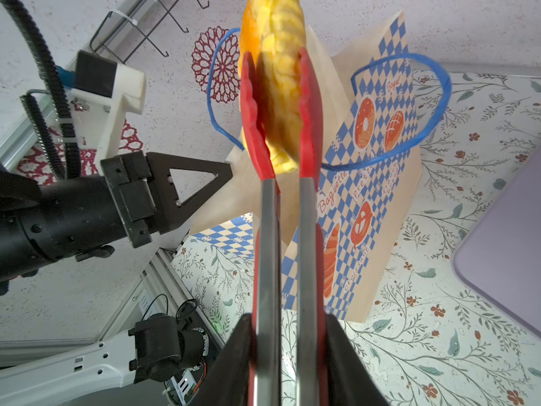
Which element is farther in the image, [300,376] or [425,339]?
[425,339]

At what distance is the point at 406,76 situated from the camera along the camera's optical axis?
9.65 inches

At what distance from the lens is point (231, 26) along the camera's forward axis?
23.52 inches

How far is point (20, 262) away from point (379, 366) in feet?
1.361

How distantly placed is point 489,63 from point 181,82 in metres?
0.690

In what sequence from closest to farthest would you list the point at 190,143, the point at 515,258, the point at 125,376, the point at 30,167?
the point at 515,258 < the point at 125,376 < the point at 30,167 < the point at 190,143

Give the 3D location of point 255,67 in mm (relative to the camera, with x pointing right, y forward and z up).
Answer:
(-7, 114, 64)

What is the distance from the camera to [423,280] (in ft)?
1.111

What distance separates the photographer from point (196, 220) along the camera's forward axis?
247 millimetres

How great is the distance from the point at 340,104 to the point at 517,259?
0.335 metres

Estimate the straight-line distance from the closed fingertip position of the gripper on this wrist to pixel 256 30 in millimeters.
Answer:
130

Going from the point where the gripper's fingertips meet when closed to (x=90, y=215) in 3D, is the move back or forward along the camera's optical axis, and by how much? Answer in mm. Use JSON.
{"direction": "forward", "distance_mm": 90}

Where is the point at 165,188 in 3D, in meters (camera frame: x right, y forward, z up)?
(-0.092, 0.208, 0.012)

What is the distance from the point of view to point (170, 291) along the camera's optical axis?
0.606 meters

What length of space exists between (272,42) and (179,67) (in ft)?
1.813

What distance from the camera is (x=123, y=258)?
0.647 meters

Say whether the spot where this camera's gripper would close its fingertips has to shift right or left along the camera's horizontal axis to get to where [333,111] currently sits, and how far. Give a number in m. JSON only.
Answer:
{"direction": "right", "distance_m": 0.047}

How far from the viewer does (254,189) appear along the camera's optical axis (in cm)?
26.2

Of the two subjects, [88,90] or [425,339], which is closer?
[88,90]

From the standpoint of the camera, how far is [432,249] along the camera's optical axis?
1.138ft

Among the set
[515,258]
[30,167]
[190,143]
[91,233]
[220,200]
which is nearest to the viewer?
[91,233]

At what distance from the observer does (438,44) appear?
0.466m

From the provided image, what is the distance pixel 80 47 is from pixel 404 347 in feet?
2.385

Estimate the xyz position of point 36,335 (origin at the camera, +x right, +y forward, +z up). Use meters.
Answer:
(-0.544, 0.586, -0.290)

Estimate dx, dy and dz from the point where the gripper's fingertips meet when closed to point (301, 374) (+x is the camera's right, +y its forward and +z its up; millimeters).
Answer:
(2, -26, 0)

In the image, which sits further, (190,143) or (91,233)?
(190,143)

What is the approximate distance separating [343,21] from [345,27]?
0.015 metres
